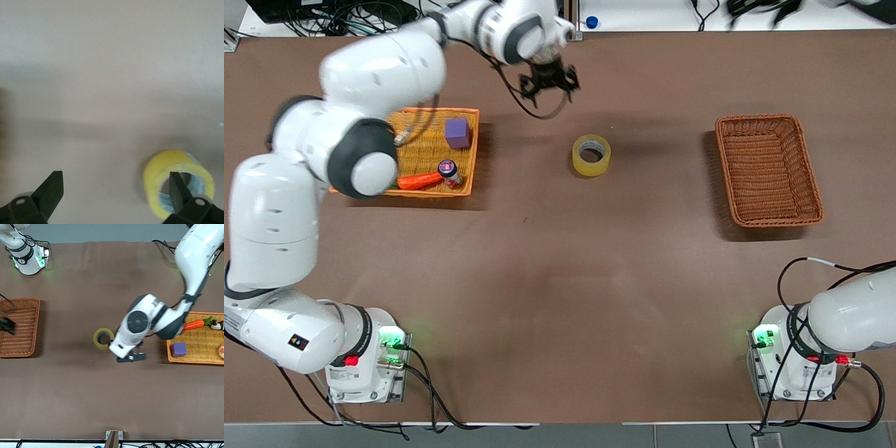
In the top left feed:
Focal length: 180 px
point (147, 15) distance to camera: 26.1 cm
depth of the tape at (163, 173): 26.3 cm
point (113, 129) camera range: 29.9 cm
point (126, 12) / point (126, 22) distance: 1.4 cm
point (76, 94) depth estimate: 28.7 cm
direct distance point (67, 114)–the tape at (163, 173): 17.5 cm
